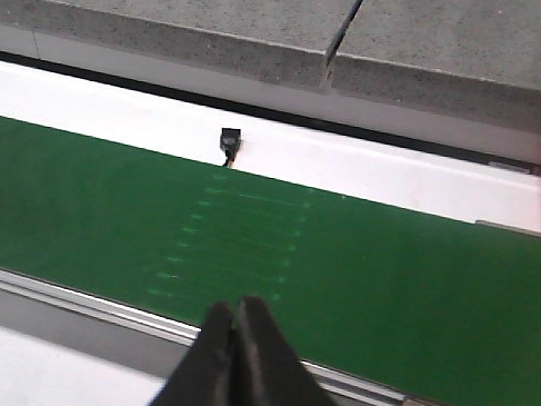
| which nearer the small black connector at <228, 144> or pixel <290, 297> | pixel <290, 297> |
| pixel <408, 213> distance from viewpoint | 41 centimetres |
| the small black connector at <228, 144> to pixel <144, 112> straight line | 12 centimetres |
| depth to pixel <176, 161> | 44 centimetres |
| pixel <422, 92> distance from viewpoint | 53 centimetres |
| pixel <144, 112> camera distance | 61 centimetres |
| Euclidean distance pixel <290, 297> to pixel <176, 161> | 16 centimetres |
